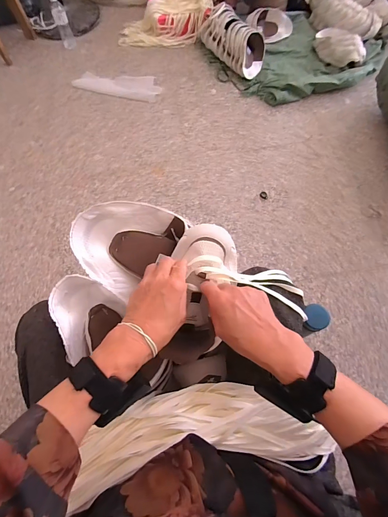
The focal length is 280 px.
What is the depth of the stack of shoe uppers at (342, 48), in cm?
128.6
